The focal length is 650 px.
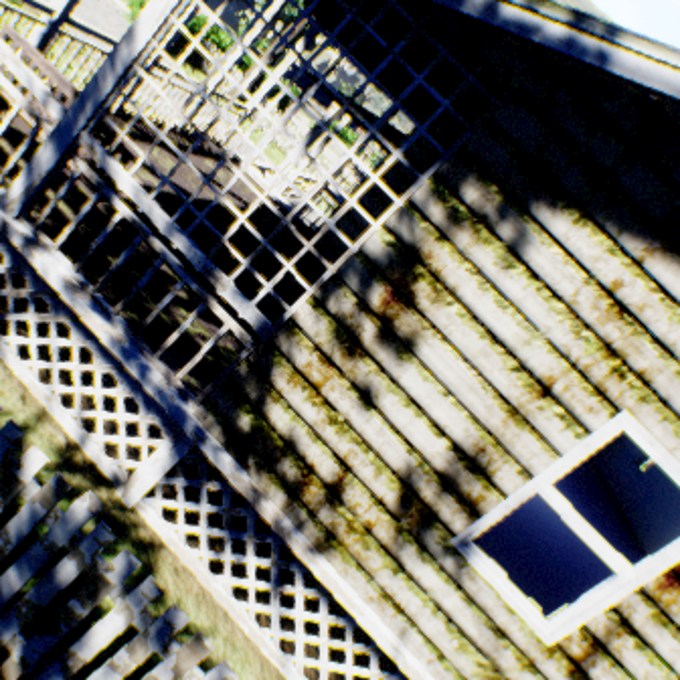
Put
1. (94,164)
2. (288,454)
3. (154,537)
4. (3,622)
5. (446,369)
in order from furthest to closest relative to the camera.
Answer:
(94,164) > (154,537) > (288,454) > (446,369) > (3,622)

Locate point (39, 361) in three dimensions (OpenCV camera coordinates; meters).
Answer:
(-2.72, 0.19, 5.61)

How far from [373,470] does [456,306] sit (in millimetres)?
1426

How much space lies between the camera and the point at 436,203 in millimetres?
4685

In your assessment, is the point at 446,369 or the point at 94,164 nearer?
the point at 446,369

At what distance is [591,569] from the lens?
12.3 meters

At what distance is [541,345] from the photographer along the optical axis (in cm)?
474

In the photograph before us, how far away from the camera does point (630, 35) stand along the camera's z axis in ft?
12.3

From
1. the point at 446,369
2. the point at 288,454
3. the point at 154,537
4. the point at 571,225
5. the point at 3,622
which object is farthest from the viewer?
the point at 154,537

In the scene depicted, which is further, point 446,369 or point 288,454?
point 288,454

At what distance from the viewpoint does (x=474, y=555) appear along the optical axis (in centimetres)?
514

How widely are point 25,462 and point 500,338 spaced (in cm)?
324

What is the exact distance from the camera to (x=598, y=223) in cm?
453

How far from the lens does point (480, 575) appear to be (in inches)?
202

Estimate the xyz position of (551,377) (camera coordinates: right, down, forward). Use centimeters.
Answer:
(147, 26, 477)

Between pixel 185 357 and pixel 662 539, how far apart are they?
16296 mm

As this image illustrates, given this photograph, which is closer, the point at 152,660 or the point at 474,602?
the point at 152,660

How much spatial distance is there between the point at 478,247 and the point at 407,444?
1.56 metres

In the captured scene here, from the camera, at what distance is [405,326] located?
488cm

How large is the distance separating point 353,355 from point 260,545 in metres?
2.83

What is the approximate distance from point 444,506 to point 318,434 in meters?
1.09

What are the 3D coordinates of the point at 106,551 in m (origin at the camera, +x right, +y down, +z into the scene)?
(-1.88, 1.69, 5.06)

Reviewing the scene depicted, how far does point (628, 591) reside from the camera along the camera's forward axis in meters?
4.93
